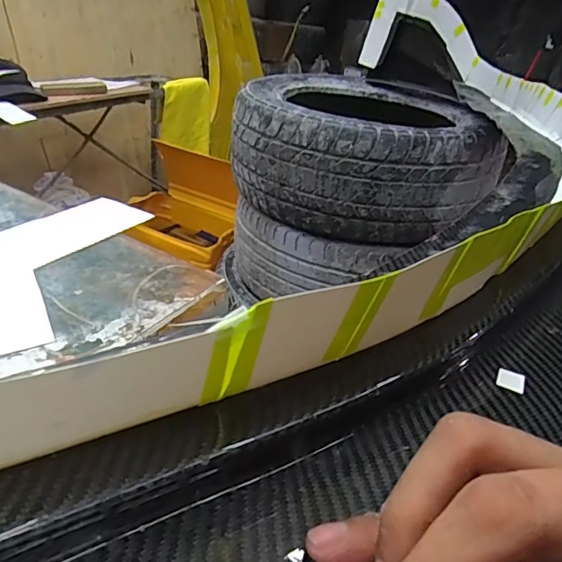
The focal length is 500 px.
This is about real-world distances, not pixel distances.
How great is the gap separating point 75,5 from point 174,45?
46.0 cm

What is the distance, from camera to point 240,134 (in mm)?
1071

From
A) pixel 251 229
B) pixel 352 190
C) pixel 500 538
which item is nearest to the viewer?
pixel 500 538

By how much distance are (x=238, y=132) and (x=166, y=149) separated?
709 mm

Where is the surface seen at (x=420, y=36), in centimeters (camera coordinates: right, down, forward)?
(34.4, -60.3, 124.5)

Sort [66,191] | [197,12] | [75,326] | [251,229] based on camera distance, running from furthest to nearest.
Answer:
1. [197,12]
2. [66,191]
3. [251,229]
4. [75,326]

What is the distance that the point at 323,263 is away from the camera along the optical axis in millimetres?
1049

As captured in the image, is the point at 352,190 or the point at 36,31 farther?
the point at 36,31

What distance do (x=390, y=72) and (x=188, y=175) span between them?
2.383ft

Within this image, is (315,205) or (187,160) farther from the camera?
(187,160)

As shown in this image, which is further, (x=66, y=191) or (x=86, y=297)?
(x=66, y=191)

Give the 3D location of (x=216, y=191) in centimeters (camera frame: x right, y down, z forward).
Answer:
(-21.6, -29.7, 167.7)

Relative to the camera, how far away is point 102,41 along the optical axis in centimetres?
182.6

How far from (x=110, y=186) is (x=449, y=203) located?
1302 millimetres

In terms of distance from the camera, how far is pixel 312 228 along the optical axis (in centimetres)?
101.5

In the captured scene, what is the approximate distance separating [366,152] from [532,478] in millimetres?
848

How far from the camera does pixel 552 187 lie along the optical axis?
46.4 centimetres

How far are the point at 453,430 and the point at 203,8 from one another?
237.4 cm

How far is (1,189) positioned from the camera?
433 mm

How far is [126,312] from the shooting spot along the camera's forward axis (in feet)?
0.99

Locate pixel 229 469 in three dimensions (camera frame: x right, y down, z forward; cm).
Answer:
(-4.0, 14.4, 38.2)

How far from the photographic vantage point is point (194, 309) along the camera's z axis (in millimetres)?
319

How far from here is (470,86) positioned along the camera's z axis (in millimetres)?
1136
